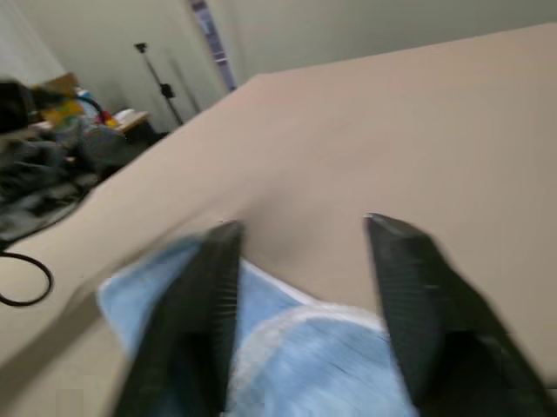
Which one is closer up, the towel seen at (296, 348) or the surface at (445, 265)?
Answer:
surface at (445, 265)
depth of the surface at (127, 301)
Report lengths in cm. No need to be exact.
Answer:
33
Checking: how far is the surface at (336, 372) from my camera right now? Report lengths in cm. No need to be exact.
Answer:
19
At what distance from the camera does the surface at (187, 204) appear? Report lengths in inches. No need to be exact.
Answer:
18
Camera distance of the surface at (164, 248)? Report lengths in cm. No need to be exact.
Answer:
39
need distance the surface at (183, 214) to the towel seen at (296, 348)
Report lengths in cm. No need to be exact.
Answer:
28
